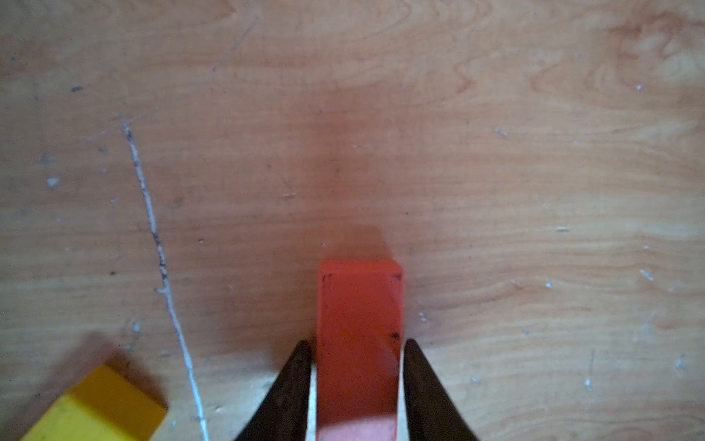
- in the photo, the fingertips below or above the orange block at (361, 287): below
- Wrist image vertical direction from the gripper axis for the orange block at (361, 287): up
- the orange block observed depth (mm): 79
